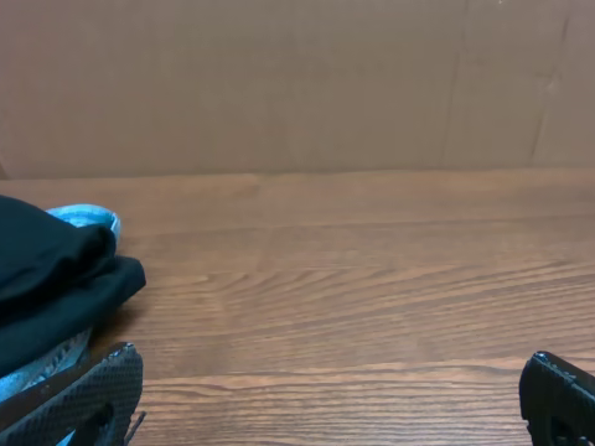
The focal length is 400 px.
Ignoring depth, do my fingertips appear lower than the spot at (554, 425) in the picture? No.
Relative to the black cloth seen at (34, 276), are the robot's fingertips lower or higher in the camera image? The robot's fingertips are lower in the camera image.
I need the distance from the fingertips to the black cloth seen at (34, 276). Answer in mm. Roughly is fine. Measured at the fingertips, my distance to the black cloth is 246 mm.
